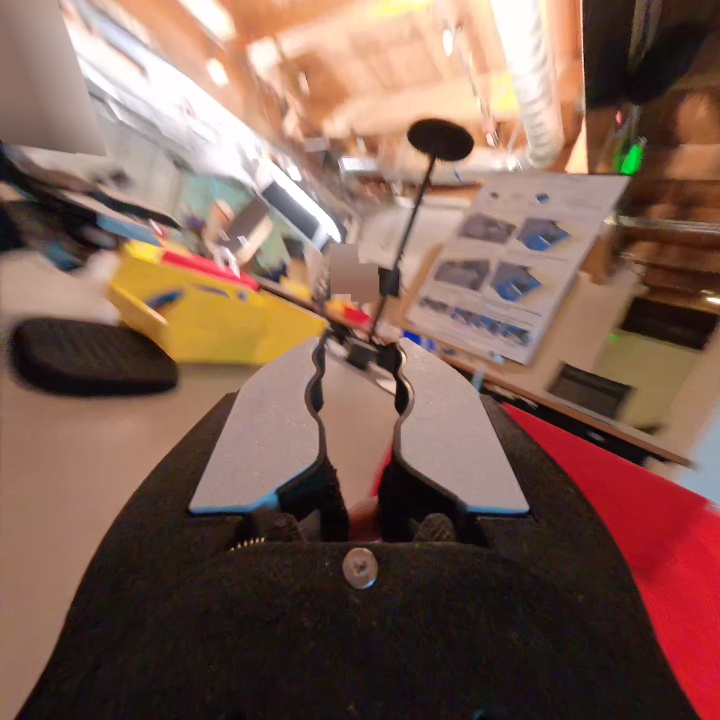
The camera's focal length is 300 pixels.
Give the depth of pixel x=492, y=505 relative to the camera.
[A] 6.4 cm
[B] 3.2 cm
A
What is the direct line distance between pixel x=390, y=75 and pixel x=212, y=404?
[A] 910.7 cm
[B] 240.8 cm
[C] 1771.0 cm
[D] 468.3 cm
D
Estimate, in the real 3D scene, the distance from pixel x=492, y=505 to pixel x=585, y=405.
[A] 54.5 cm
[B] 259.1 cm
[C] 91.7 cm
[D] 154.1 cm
B
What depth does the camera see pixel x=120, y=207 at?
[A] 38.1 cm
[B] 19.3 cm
A
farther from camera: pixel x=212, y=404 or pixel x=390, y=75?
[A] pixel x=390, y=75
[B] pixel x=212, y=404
A
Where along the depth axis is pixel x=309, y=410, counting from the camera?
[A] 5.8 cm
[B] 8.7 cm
B
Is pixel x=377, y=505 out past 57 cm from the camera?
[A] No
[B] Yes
A
